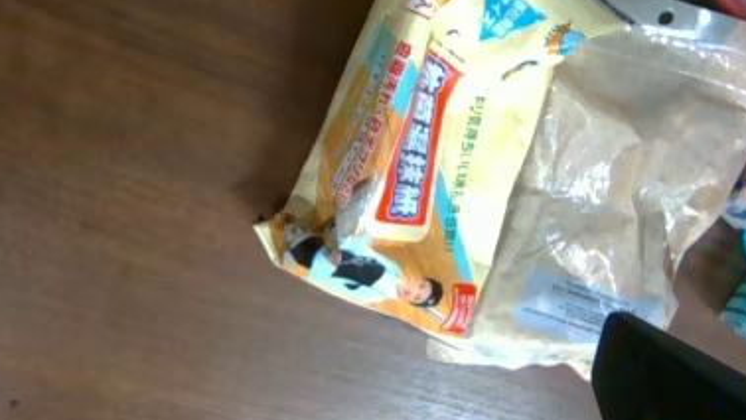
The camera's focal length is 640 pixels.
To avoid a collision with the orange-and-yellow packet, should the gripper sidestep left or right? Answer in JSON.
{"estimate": "left"}
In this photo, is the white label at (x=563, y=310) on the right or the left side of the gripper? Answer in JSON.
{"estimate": "right"}
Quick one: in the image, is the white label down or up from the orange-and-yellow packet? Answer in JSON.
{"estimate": "down"}
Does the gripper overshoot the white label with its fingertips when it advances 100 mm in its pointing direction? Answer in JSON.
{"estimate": false}
